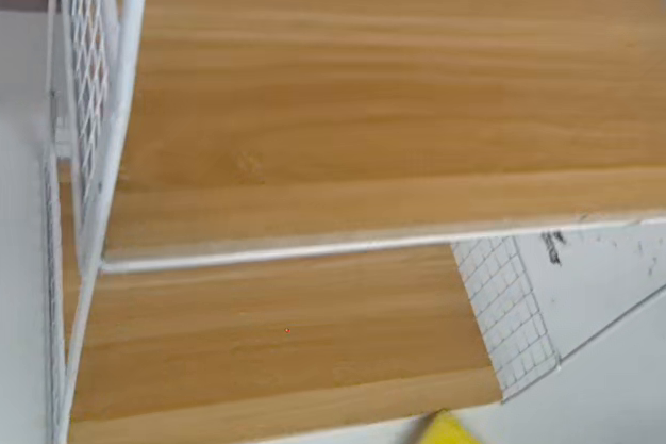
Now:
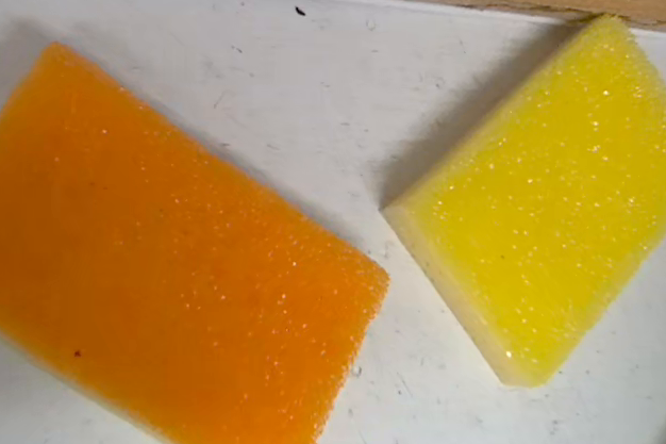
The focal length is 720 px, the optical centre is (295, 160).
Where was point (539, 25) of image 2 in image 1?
[409, 422]
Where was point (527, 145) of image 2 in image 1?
out of view
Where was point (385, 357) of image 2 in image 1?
out of view
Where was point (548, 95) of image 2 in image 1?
out of view
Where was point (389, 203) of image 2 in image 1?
out of view
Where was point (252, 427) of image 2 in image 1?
out of view
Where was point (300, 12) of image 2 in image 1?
out of view
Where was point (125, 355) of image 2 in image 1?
out of view
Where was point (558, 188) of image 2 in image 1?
out of view
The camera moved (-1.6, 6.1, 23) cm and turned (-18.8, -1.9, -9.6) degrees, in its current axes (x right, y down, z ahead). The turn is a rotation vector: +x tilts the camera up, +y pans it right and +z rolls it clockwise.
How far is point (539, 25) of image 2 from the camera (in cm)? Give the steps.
Same point in image 1: (409, 422)
Lens distortion: small, but non-square pixels can throw off triangulation
Estimated depth: about 27.8 cm
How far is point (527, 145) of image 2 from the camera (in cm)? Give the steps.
Same point in image 1: out of view, so can't triangulate
Estimated depth: about 23.8 cm
